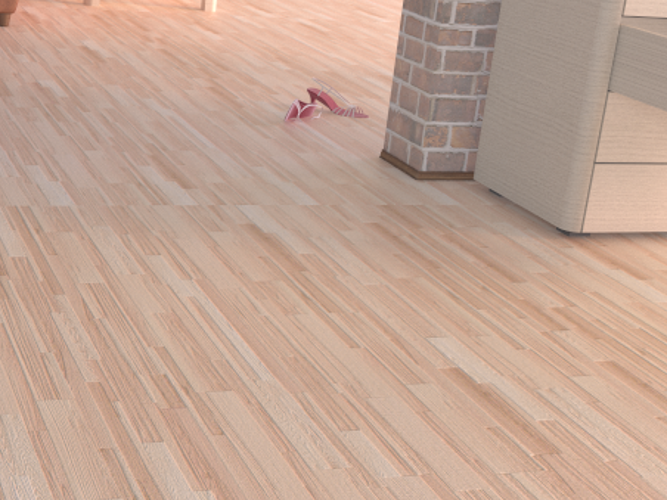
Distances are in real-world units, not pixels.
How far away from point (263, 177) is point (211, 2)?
260 cm

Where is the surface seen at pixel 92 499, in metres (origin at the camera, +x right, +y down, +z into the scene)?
(-0.27, 0.28, 1.46)

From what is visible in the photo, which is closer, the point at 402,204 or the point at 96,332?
the point at 96,332

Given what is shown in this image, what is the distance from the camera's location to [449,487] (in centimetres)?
160

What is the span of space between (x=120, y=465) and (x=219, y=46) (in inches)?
124

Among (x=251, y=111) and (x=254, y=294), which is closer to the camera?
(x=254, y=294)

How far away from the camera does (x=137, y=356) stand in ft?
6.11

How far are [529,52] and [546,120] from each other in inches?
6.3

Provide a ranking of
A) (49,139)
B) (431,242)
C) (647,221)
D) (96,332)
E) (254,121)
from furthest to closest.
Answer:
(254,121), (49,139), (647,221), (431,242), (96,332)

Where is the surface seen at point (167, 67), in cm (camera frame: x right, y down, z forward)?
(-52, -57, 406)

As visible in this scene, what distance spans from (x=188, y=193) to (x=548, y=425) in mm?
1131

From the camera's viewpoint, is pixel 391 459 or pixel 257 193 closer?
pixel 391 459

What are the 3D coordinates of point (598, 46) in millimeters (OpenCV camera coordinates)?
(504, -390, 2585)

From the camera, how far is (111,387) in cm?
175

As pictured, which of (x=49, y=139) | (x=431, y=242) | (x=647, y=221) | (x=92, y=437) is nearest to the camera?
(x=92, y=437)

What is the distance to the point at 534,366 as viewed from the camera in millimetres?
2015

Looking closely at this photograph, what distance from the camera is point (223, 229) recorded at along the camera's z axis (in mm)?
2499

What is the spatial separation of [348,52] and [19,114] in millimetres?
1728

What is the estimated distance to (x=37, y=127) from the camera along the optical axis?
10.2ft

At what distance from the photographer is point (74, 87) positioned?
3.61 m

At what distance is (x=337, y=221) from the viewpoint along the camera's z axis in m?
2.63

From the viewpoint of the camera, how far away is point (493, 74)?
2.93 metres

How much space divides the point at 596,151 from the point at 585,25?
0.80 feet
